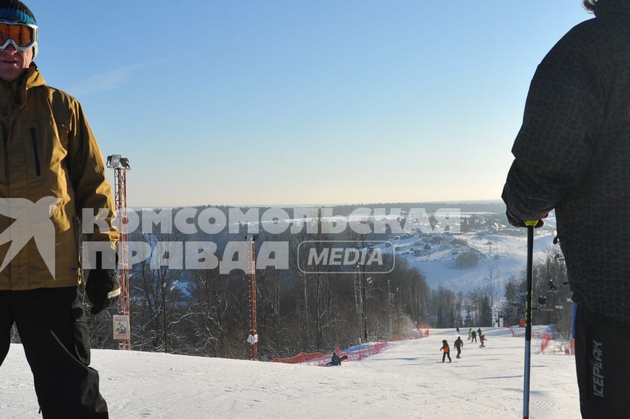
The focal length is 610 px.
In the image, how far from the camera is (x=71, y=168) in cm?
229

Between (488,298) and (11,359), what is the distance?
265 ft

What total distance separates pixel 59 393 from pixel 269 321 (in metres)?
42.9

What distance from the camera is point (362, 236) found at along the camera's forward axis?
2568 inches

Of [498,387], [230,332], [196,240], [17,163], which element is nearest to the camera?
[17,163]

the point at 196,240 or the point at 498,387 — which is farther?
the point at 196,240

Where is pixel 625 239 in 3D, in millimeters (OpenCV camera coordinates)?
(731, 79, 1612)

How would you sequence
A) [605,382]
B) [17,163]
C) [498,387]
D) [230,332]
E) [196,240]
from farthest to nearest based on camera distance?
[196,240] > [230,332] > [498,387] > [17,163] > [605,382]

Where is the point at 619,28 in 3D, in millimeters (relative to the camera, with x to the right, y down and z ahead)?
(720, -433, 1646)

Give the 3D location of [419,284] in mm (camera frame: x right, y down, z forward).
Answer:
(12185, 9198, 76497)

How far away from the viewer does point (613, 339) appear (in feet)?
5.24

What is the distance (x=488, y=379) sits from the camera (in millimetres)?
11867

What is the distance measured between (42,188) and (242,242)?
2103 inches

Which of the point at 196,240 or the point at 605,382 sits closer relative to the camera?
the point at 605,382

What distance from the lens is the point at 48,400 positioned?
80.6 inches

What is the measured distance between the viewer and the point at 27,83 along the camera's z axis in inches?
83.5

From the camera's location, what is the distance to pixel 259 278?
160 ft

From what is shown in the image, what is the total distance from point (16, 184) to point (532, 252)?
1.71 m

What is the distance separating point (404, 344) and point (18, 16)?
34.8 m

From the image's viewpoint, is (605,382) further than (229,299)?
No

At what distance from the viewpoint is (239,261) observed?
48.8 metres

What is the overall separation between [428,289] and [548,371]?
72401mm

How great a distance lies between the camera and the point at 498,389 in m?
6.04
